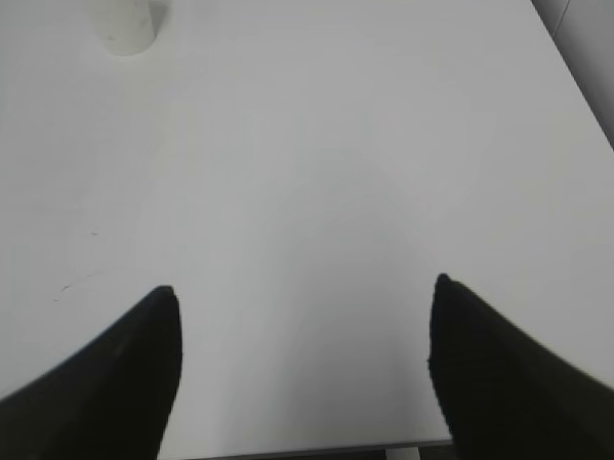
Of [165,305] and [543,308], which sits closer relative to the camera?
[165,305]

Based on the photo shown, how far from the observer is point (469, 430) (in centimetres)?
9.9

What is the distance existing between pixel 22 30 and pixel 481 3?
0.497 meters

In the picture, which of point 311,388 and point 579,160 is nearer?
point 311,388

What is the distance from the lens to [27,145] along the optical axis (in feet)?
1.462

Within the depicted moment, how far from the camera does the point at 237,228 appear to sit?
0.393 m

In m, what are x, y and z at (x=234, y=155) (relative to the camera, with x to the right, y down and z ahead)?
(-0.063, -0.065, 0.435)

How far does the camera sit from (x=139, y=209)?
405 millimetres

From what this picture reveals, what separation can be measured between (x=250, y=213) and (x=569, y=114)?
30.0 cm

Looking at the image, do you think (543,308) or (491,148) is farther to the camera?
(491,148)

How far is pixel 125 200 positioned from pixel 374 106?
235 mm

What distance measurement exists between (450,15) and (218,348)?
423 mm

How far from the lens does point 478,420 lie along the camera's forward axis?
9.6 cm

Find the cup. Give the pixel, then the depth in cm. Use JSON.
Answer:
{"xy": [124, 16], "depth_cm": 47.6}

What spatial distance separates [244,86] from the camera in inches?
18.99

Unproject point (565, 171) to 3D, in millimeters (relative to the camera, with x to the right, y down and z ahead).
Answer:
(213, -48, 415)

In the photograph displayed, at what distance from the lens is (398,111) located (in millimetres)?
458

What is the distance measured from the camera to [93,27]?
0.487 meters
